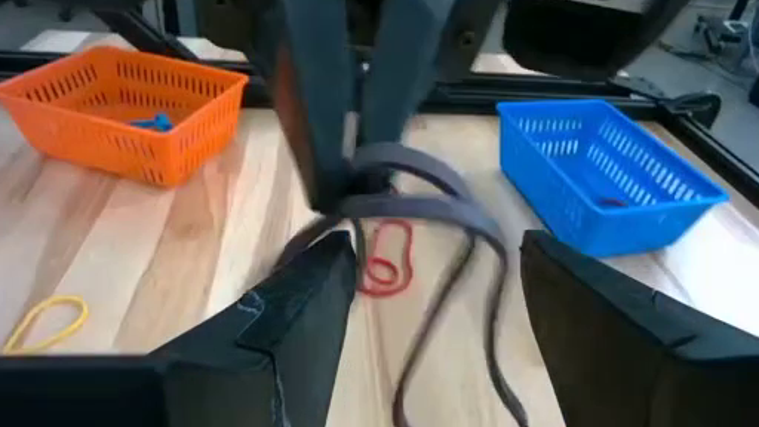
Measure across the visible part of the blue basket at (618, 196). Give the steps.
Physical size ≈ 17.0 cm
Edge pixels: (498, 105), (675, 239)
Size in pixels = sqrt((675 - 498)^2 + (239 - 105)^2) = 222 px
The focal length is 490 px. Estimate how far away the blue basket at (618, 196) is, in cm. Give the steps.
Distance = focal length * physical size / size in pixels = 490 * 17.0 / 222 = 37.5 cm
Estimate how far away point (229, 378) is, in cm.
4.5
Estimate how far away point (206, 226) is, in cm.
33.6
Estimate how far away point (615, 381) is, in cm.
7.0
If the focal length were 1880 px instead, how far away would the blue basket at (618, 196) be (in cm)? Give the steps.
Distance = focal length * physical size / size in pixels = 1880 * 17.0 / 222 = 144.0 cm
